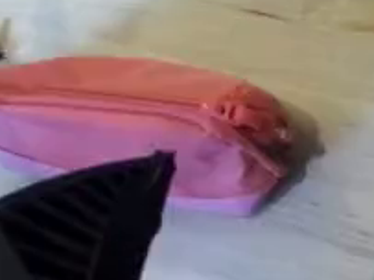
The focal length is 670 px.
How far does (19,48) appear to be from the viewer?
0.555 metres

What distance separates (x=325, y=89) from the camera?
426mm

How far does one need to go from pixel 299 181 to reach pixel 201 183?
63 mm

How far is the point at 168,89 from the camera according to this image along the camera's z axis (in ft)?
1.258

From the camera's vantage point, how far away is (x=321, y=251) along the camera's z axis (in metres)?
0.401

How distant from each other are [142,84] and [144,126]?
2.7 cm

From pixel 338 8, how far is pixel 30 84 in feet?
0.648

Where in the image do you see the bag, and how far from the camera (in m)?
[128,117], 0.383 m

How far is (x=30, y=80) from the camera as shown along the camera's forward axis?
42.1 centimetres

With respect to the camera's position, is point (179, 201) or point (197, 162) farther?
point (179, 201)

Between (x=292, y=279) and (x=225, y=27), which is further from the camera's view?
(x=225, y=27)

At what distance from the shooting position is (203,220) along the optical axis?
1.455ft

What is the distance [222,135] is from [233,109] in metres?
0.015

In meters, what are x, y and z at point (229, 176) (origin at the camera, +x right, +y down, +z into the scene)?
(0.025, 0.020, 0.389)

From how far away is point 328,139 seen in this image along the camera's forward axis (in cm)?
41.7

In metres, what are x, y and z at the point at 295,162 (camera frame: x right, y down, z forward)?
(0.068, 0.015, 0.423)

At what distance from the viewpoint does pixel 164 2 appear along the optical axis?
503 mm

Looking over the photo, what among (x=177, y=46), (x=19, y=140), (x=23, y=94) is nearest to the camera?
(x=23, y=94)
